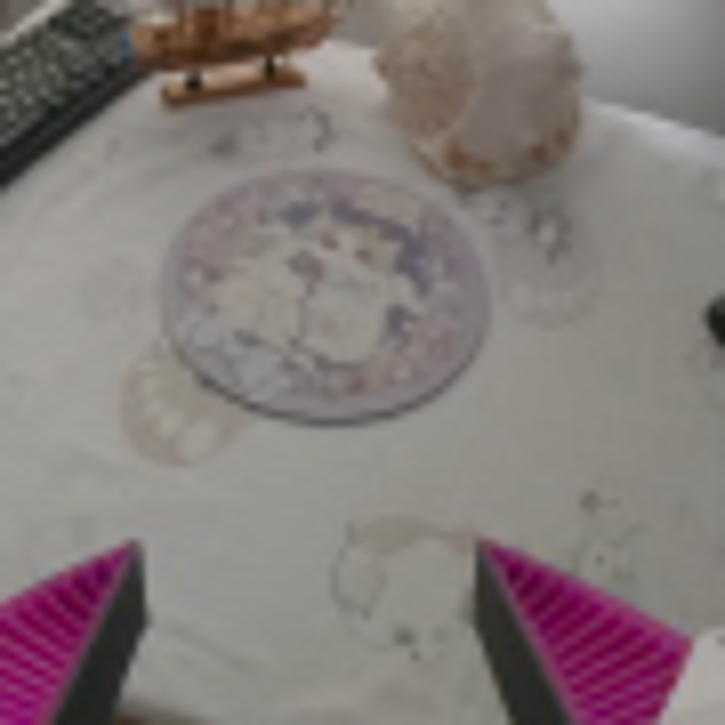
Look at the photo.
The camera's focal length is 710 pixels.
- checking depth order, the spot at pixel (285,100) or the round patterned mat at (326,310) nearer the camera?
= round patterned mat at (326,310)
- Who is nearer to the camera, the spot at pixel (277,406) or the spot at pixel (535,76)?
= spot at pixel (277,406)
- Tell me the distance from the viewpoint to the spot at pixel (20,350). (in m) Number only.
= 0.419
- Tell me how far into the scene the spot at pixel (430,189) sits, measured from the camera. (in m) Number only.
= 0.549
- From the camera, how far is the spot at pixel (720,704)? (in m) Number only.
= 0.087
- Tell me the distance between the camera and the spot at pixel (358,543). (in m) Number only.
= 0.380
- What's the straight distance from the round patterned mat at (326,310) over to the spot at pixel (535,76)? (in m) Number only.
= 0.240
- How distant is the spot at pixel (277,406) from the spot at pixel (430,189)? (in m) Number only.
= 0.234
